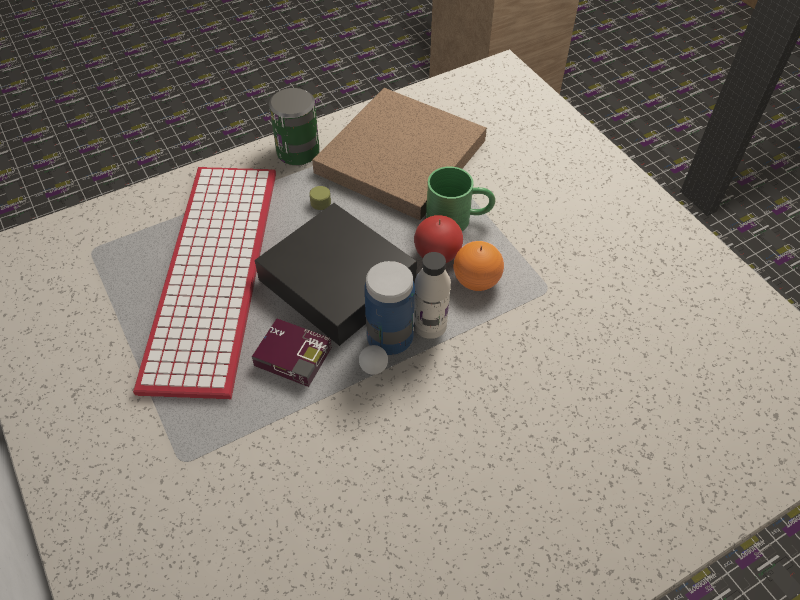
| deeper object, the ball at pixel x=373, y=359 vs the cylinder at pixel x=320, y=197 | The cylinder |
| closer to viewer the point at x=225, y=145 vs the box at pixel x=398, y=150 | The box at pixel x=398, y=150 |
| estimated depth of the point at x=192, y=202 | 1.2 metres |
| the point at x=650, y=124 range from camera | 2.8 metres |
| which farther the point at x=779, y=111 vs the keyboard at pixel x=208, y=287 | The point at x=779, y=111 |
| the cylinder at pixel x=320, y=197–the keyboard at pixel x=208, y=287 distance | 0.2 metres |
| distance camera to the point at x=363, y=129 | 1.3 metres |
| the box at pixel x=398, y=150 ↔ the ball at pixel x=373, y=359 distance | 0.4 metres |
